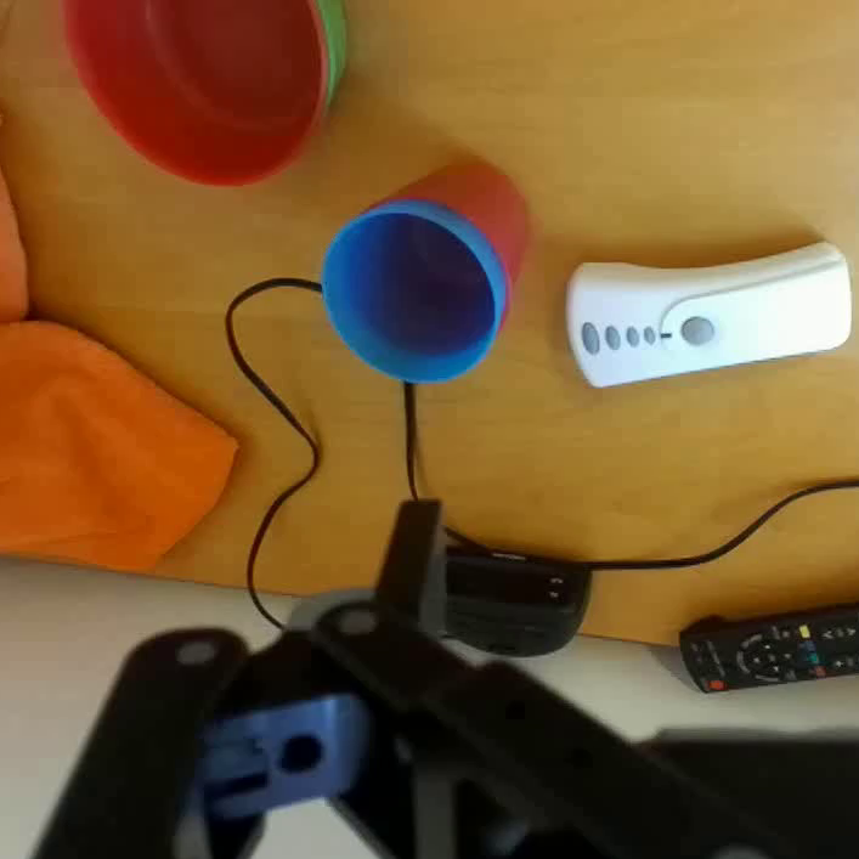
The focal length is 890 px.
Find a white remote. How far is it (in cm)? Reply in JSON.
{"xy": [713, 316], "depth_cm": 40.8}
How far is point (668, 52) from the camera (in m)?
0.384
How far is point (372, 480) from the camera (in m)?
0.559
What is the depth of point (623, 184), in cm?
41.9
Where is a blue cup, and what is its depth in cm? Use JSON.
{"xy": [416, 290], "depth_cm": 42.7}
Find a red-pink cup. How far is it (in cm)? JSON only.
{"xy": [499, 214], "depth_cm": 39.0}
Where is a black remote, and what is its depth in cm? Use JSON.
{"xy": [814, 645], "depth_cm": 51.4}
